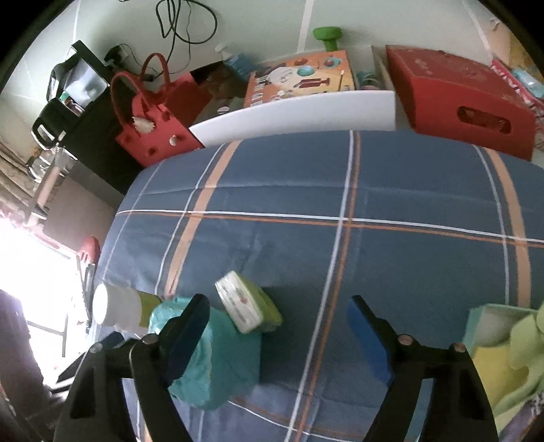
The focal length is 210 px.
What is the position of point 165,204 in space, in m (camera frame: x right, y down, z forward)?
(-0.202, -0.064, 0.341)

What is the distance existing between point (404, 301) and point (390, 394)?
13.2cm

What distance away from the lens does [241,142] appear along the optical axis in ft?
1.11

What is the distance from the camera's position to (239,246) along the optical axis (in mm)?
242

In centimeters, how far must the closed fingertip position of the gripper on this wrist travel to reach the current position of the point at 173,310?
8.1

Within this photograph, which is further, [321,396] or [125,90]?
[125,90]

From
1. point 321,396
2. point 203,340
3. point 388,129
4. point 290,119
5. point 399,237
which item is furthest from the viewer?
point 290,119

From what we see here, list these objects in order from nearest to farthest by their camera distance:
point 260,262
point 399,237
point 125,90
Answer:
point 399,237
point 260,262
point 125,90

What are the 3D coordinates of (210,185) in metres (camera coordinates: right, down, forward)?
(-0.101, -0.085, 0.310)

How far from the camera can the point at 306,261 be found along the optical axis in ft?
0.67

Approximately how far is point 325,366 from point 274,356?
0.05 metres

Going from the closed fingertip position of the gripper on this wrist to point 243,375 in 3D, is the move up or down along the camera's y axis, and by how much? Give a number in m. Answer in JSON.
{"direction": "down", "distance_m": 0.072}

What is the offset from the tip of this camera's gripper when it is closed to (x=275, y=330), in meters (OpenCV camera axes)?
(-0.001, 0.051, 0.058)

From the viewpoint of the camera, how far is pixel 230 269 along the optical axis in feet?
0.77

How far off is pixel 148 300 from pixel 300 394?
0.678 feet

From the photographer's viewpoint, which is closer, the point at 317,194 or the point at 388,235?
the point at 388,235

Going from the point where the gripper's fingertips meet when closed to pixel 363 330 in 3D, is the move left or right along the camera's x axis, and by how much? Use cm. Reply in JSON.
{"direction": "right", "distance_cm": 4.1}

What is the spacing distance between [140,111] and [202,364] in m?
0.56

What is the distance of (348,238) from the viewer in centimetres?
19.7

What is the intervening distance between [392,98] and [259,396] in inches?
16.23

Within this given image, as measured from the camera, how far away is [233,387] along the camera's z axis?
0.12 meters

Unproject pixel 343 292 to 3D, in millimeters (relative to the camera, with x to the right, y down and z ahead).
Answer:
(62, 48, 179)

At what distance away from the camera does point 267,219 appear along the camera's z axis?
0.24 m

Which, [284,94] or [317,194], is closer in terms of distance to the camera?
[317,194]

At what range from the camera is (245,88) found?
0.50 meters

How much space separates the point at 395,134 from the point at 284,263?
0.765 ft

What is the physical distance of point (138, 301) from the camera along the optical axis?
0.20m
